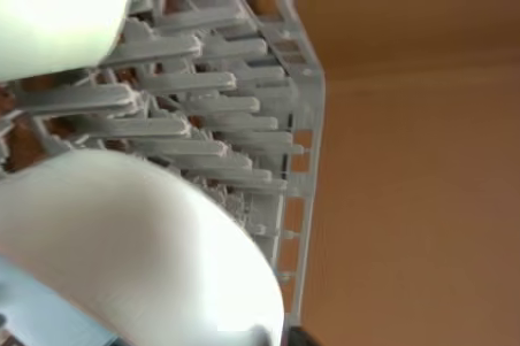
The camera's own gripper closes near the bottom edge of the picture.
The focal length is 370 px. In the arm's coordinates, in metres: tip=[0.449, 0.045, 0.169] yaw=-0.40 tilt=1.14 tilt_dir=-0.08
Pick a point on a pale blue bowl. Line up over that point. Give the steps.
Pale blue bowl: pixel (114, 241)
Where the gripper would land: (213, 342)
Error right in the image ~ -0.014 m
Error up in the image ~ 0.028 m
Image right, in the arm's axes = (cos(yaw), sin(yaw)) = (cos(-0.40), sin(-0.40)) = (0.921, -0.389)
Image up, in the arm's axes = (-sin(yaw), cos(yaw)) = (0.389, 0.921)
Move = error right * image right + error up * image up = -0.014 * (0.921, -0.389) + 0.028 * (0.389, 0.921) = (-0.002, 0.031) m
New position = tip + move = (0.449, 0.045) + (-0.002, 0.031) = (0.447, 0.076) m
Distance to move = sqrt((-0.002)**2 + 0.031**2) = 0.031 m
Already lined up (within 0.02 m)? 0.031 >= 0.02, so no
